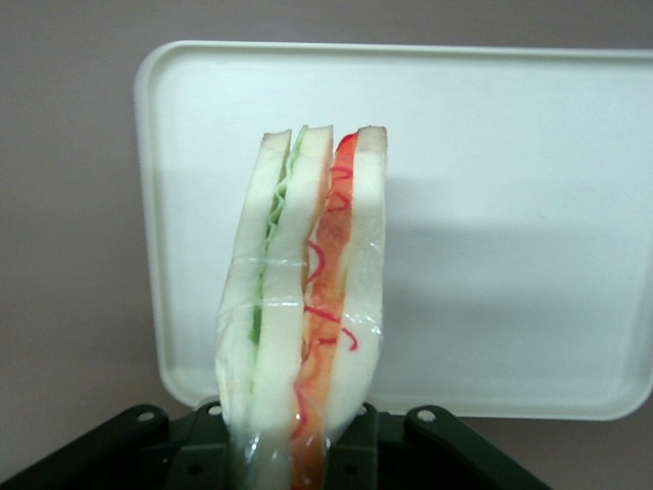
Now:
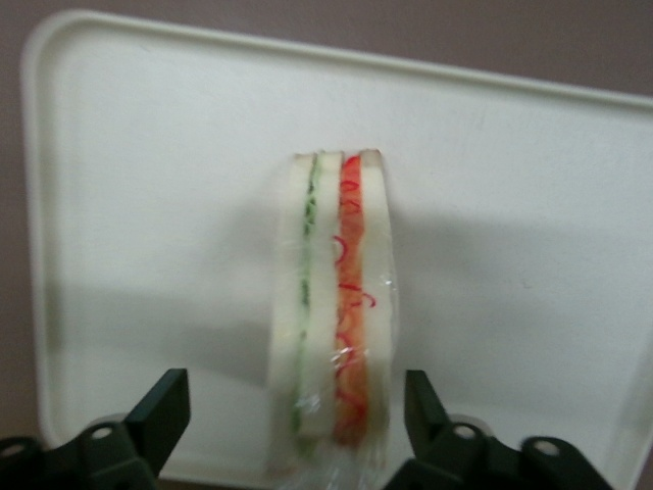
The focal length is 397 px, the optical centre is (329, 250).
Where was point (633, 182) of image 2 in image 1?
[619, 123]
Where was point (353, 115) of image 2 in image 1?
[392, 96]
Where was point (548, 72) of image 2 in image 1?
[541, 45]
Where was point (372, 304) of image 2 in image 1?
moved
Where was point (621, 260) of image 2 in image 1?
[618, 188]
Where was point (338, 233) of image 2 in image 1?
moved
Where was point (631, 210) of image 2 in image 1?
[621, 147]
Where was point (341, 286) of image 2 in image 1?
moved
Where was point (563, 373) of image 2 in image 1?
[582, 287]
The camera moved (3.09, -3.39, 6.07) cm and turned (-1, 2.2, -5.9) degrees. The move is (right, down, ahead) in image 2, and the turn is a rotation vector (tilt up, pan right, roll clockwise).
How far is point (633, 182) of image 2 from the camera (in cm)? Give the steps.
In image 1: (619, 123)
Lens distortion: small
Without the rotation = (619, 123) rotated by (1, -2.2, 5.9) degrees = (609, 148)
Disparity in y = 148 - 182 = -34 px
Pixels from centre = 148 - 250 = -102 px
Depth = (focal length * move down - pixels from centre * move ahead) / disparity = (397 * (-3.39) - (-102) * 6.07) / (-34) = (-1345.83 - (-619.14)) / (-34) = -726.69 / (-34) = 21.4 cm
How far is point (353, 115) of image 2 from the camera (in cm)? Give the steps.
In image 1: (392, 96)
Lens distortion: small
Without the rotation = (392, 96) rotated by (1, -2.2, 5.9) degrees = (393, 95)
Disparity in x = 393 - 353 = 40 px
Pixels from centre = 393 - 329 = 64 px
Depth = (focal length * move right - pixels from centre * move ahead) / disparity = (397 * 3.09 - 64 * 6.07) / 40 = (1226.73 - 388.48) / 40 = 838.25 / 40 = 21.0 cm
